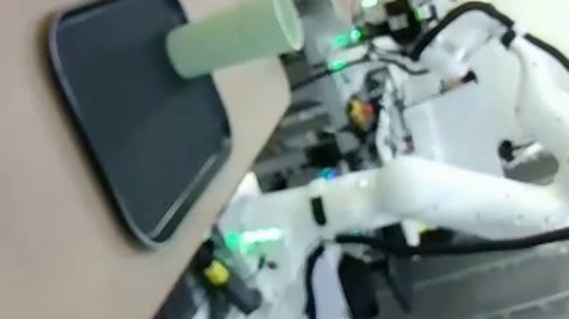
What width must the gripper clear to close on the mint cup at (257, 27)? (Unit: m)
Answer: 0.071 m
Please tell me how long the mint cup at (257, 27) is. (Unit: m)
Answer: 0.176 m
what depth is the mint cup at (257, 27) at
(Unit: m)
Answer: 0.739 m
